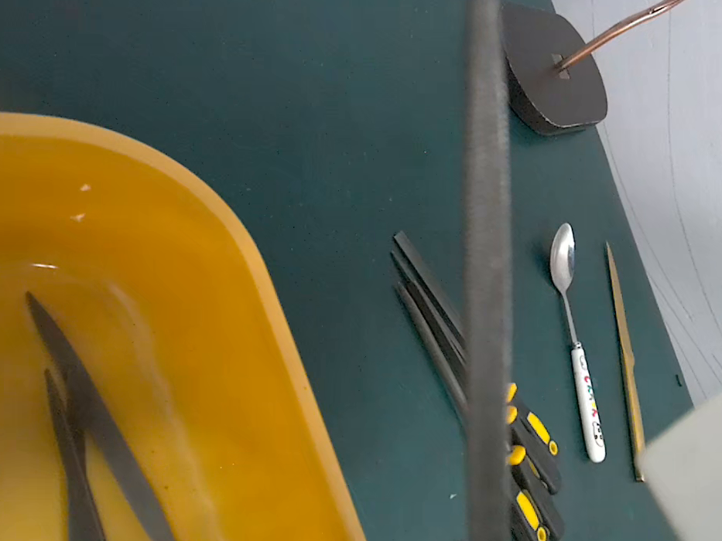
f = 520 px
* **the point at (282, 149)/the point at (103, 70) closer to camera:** The point at (103, 70).
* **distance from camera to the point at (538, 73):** 0.46 metres.
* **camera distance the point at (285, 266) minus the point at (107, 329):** 0.06 metres.
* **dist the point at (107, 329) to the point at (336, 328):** 0.10 metres.
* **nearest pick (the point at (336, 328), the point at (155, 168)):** The point at (155, 168).
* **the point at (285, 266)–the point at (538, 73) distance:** 0.32 metres.
